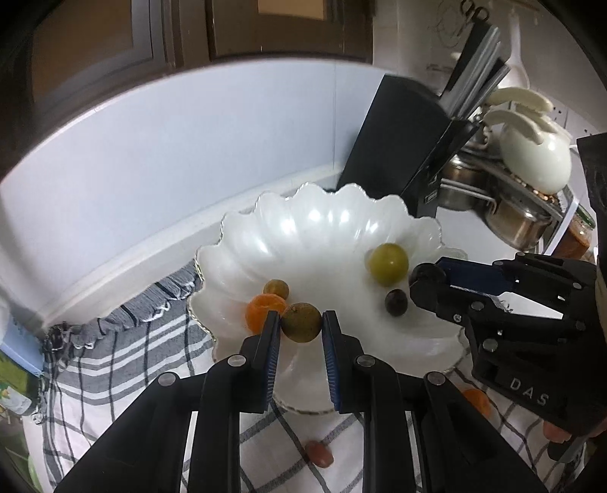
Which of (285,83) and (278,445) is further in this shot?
(285,83)

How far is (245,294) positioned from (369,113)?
0.28 m

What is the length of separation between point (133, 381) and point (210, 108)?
1.067 feet

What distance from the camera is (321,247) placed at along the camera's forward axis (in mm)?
305

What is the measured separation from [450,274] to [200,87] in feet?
0.99

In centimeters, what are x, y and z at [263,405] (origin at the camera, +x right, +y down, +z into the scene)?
(-1.2, 5.0, 6.7)

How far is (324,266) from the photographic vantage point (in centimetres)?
28.7

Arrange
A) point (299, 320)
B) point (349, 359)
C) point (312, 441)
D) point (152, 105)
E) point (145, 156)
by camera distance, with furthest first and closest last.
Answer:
point (145, 156) > point (152, 105) > point (312, 441) > point (299, 320) > point (349, 359)

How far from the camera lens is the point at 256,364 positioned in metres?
0.08

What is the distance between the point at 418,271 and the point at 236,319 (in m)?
0.17

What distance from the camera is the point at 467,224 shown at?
35.7cm

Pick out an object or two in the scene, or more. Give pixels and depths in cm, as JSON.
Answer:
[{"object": "checked cloth", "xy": [125, 353], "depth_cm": 20.5}, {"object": "white scalloped bowl", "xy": [330, 228], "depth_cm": 31.2}, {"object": "small olive-green fruit", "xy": [302, 322], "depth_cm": 11.2}]

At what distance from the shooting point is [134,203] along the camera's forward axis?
0.735 feet

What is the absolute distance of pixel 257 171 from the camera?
31.6 centimetres

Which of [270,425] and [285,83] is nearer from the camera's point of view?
[270,425]

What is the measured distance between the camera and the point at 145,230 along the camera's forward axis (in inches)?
9.99

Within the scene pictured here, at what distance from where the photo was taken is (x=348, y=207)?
1.011ft

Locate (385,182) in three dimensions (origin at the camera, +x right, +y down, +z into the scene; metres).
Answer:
(0.118, -0.104, 0.297)
